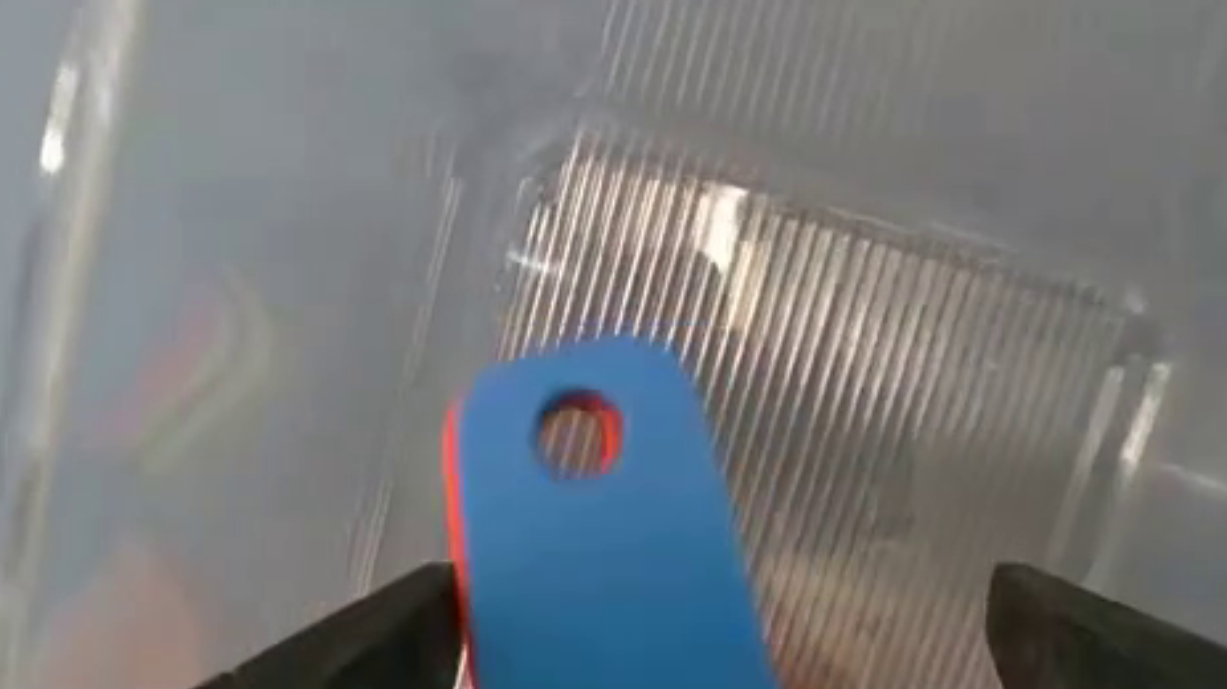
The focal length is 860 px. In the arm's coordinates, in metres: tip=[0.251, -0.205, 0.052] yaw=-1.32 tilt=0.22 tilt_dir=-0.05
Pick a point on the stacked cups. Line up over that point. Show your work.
Stacked cups: at (621, 626)
Going straight down, the gripper lands at: (730, 600)
Gap right in the image ~ -0.014 m
Gap up in the image ~ 0.002 m
Image right, in the arm's axes = (cos(yaw), sin(yaw)) = (cos(-1.32), sin(-1.32)) = (0.248, -0.969)
Image up, in the arm's axes = (-sin(yaw), cos(yaw)) = (0.969, 0.248)
Move = gap right * image right + gap up * image up = -0.014 * (0.248, -0.969) + 0.002 * (0.969, 0.248) = (-0.002, 0.014) m
Target = tip + move = (0.251, -0.205) + (-0.002, 0.014) = (0.249, -0.191) m
Distance to move = sqrt((-0.002)**2 + 0.014**2) = 0.014 m
Already lined up (within 0.02 m)? 0.014 < 0.02, so yes
